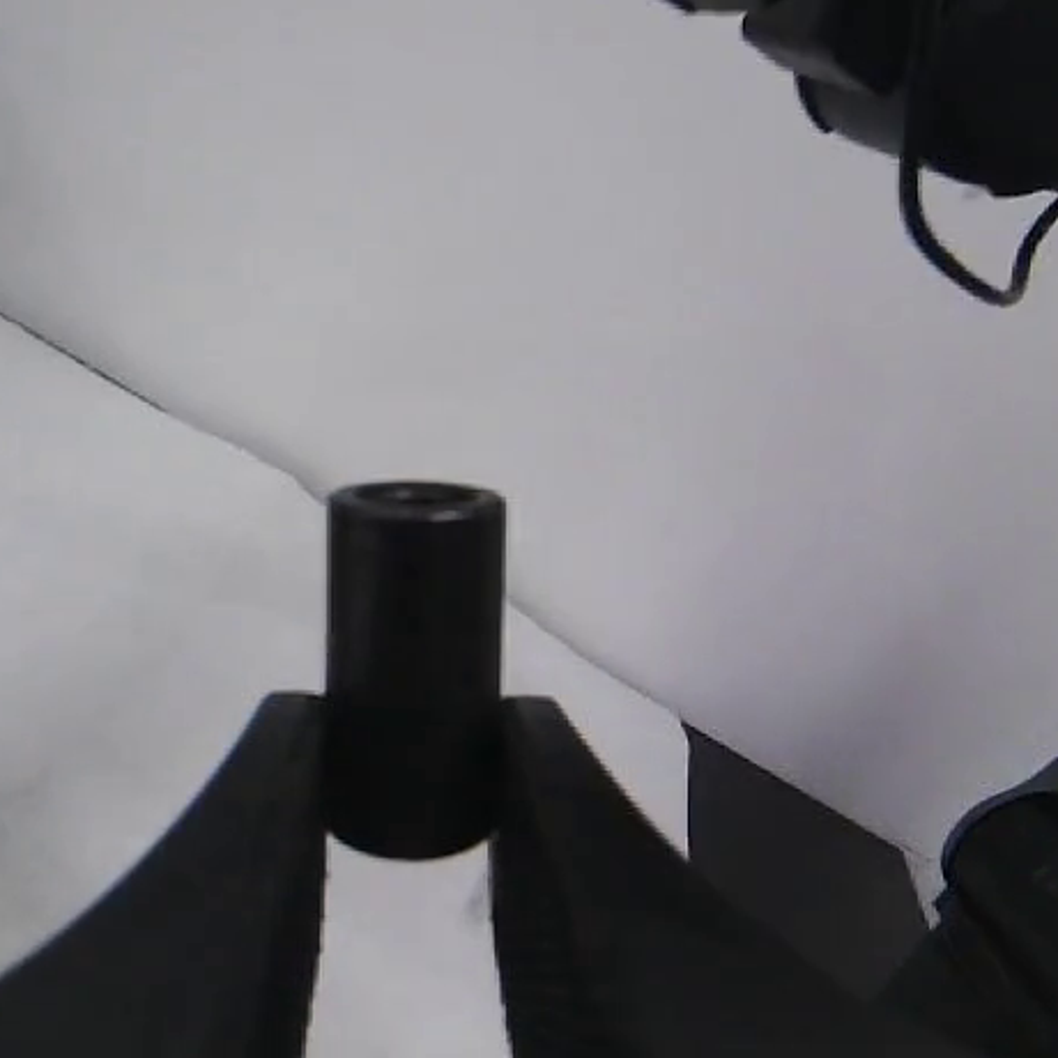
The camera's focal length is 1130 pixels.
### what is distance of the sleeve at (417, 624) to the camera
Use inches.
roughly 4.2 inches

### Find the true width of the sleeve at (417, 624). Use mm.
roughly 17 millimetres

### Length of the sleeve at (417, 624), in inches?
roughly 1.4 inches

